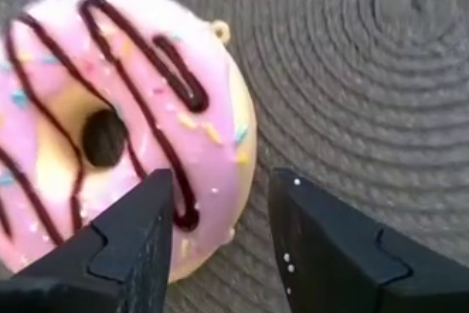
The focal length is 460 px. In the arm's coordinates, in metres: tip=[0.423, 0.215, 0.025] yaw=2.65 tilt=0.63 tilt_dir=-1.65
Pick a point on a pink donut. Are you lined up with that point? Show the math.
Pink donut: pixel (104, 125)
Spot straight below the gripper: (226, 186)
Error right in the picture ≈ -0.037 m
Error up in the picture ≈ 0.018 m
Picture right, in the arm's axes = (cos(yaw), sin(yaw)) = (cos(2.65), sin(2.65)) = (-0.882, 0.472)
Picture up, in the arm's axes = (-sin(yaw), cos(yaw)) = (-0.472, -0.882)
Move = error right · picture right + error up · picture up = -0.037 · (-0.882, 0.472) + 0.018 · (-0.472, -0.882) = (0.024, -0.033) m
New position = tip + move = (0.423, 0.215) + (0.024, -0.033) = (0.447, 0.182) m
Distance to move = √(0.024² + (-0.033)²) = 0.041 m
Lined up (within 0.02 m)? 0.041 ≥ 0.02, so no
